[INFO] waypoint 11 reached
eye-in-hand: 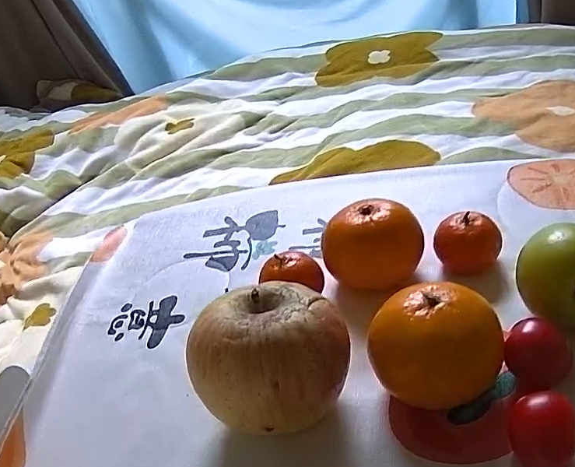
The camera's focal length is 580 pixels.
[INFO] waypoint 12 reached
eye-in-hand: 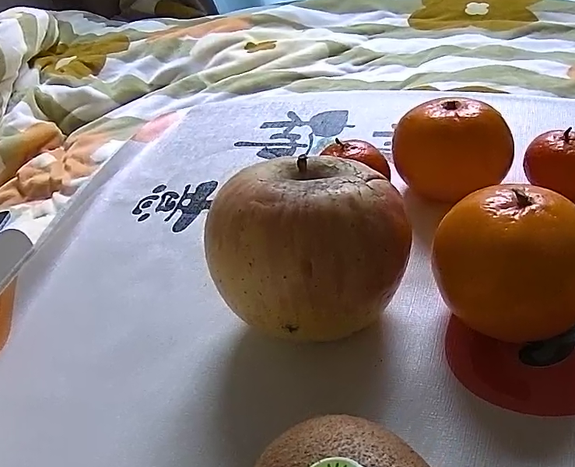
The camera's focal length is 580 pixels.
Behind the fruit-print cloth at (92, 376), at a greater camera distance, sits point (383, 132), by 120mm.
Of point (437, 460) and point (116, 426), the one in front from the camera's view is point (437, 460).
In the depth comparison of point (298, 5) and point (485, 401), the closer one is point (485, 401).
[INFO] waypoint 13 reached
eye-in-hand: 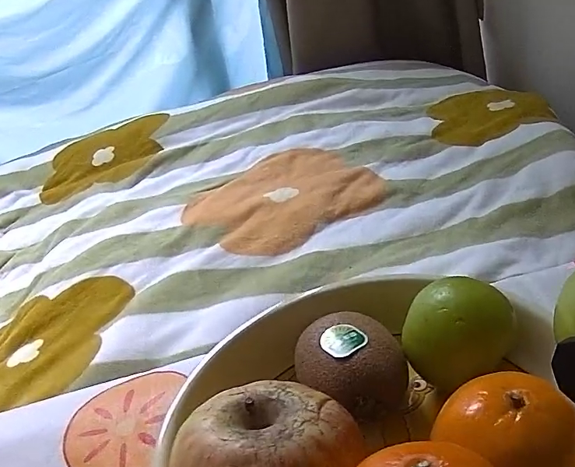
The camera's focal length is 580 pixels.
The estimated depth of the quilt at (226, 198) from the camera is 874mm.
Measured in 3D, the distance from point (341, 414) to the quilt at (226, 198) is 694mm.
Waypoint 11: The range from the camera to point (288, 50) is 1395mm.
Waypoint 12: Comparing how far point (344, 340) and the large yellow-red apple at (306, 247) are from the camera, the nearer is the large yellow-red apple at (306, 247).
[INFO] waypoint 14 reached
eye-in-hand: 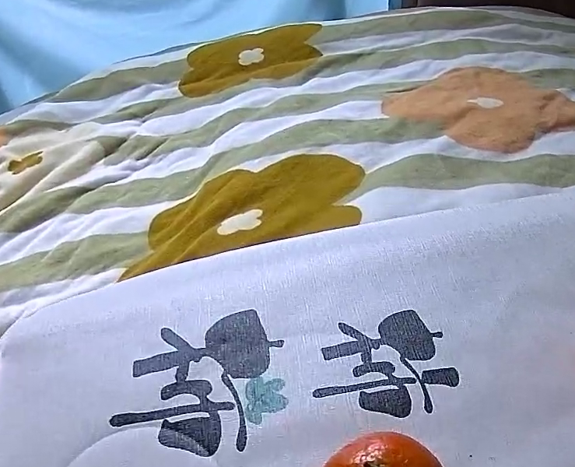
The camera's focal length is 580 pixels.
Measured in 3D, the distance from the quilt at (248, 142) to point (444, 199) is 305mm.
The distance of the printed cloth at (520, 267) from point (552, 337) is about 45mm.
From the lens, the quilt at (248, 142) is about 795mm away.
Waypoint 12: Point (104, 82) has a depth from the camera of 1096mm.
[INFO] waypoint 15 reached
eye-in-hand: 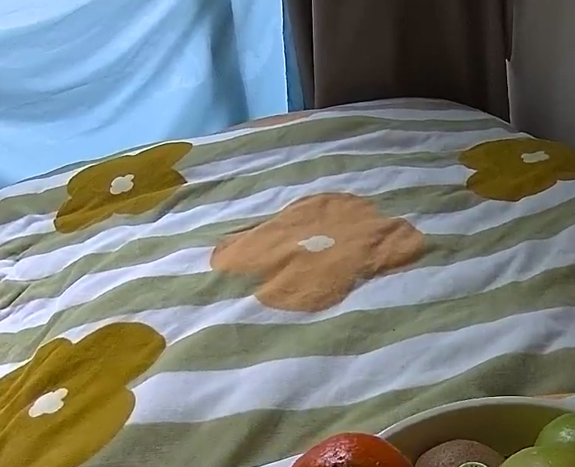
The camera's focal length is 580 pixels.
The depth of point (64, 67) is 1375mm.
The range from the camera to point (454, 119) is 1175mm.
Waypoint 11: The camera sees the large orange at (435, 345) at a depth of 233mm.
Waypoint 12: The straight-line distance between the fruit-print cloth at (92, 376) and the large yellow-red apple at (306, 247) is 112mm.
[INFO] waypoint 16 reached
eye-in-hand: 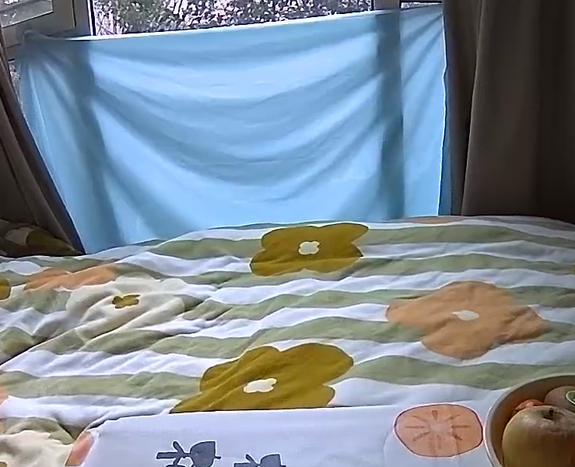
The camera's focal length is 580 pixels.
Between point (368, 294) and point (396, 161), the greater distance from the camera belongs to point (396, 161).
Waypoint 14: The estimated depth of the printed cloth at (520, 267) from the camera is 244mm.
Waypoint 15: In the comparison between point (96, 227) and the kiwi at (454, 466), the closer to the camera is the kiwi at (454, 466).
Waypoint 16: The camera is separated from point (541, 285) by 1138mm.
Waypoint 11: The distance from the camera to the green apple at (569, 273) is 251mm.
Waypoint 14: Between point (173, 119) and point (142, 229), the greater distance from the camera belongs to point (173, 119).
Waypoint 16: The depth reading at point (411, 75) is 1706mm.
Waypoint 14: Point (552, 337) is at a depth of 207mm.
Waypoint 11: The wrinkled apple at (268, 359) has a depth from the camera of 229mm.
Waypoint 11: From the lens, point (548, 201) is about 371mm away.
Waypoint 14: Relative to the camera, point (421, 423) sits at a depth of 186mm.
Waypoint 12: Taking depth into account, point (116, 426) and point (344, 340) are 92mm apart.
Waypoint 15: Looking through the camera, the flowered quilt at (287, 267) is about 776mm away.
